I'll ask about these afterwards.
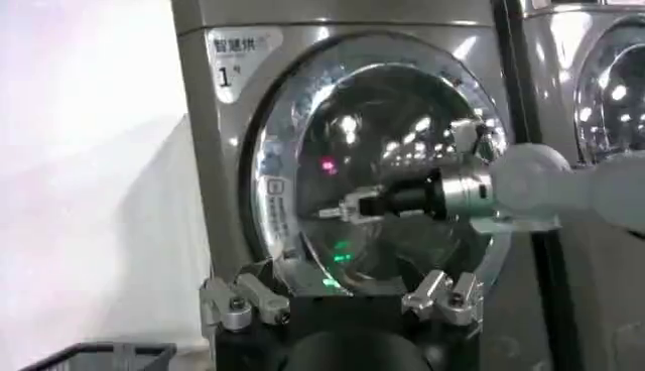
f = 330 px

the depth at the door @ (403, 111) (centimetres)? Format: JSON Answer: {"estimate_cm": 65.7}
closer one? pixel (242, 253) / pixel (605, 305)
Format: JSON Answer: {"estimate": "pixel (242, 253)"}
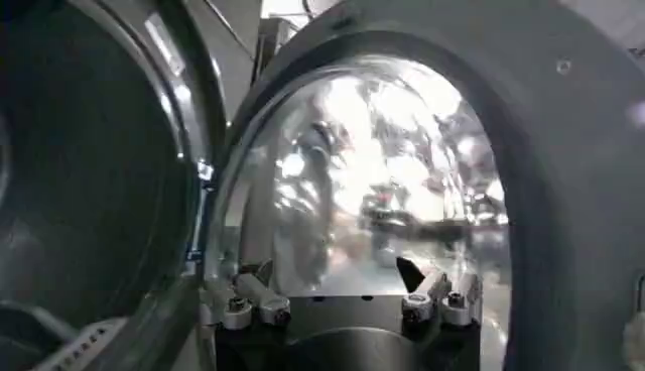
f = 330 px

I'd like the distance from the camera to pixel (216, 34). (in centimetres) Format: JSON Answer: {"estimate_cm": 52.8}
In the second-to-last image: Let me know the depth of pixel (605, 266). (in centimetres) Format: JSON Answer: {"estimate_cm": 73.5}
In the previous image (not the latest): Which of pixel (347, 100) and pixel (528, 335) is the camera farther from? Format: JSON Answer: {"estimate": "pixel (528, 335)"}
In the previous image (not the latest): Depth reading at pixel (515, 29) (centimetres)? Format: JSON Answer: {"estimate_cm": 81.6}
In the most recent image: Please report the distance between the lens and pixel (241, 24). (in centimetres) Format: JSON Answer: {"estimate_cm": 59.3}
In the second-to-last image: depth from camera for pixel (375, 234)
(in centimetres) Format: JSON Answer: {"estimate_cm": 62.0}
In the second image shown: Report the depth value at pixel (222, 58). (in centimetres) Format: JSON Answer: {"estimate_cm": 55.7}
